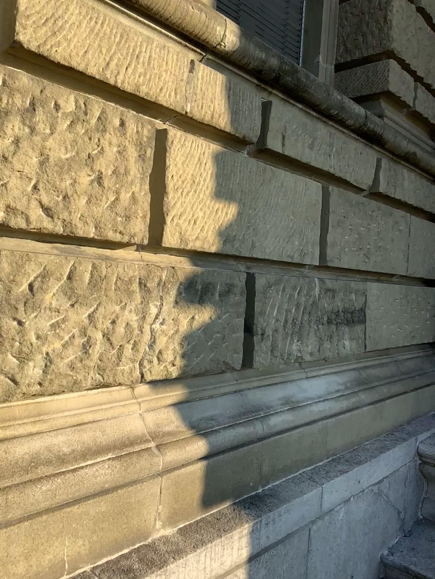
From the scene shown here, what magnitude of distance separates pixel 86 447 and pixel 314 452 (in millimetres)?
1367

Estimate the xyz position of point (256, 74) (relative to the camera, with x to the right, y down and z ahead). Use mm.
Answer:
(176, -932, 2148)

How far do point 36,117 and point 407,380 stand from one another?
9.60 ft

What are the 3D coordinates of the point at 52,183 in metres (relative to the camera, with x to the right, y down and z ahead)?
(-0.49, -0.30, 1.44)

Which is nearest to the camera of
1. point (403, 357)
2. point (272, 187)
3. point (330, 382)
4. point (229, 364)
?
point (229, 364)

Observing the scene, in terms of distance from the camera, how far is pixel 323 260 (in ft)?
8.77

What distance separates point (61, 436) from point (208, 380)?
74cm

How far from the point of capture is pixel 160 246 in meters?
1.85

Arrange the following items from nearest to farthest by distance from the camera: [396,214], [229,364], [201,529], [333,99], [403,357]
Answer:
1. [201,529]
2. [229,364]
3. [333,99]
4. [396,214]
5. [403,357]

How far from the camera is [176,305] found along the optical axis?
6.06 feet

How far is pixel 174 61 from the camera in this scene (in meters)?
1.76

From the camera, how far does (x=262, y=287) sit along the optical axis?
2.26 meters

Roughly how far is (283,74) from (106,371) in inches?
61.5

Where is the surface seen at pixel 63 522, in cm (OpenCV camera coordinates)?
(-46, 71, 143)

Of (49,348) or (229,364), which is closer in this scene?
(49,348)

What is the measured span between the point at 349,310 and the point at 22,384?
1965 millimetres

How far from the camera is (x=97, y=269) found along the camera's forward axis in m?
1.57

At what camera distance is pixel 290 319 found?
2412 millimetres

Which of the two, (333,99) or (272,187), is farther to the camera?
(333,99)

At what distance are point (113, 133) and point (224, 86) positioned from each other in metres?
0.63

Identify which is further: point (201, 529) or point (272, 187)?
point (272, 187)

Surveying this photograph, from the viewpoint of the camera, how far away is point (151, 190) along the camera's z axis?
5.96 ft

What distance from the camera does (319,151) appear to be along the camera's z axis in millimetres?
2510
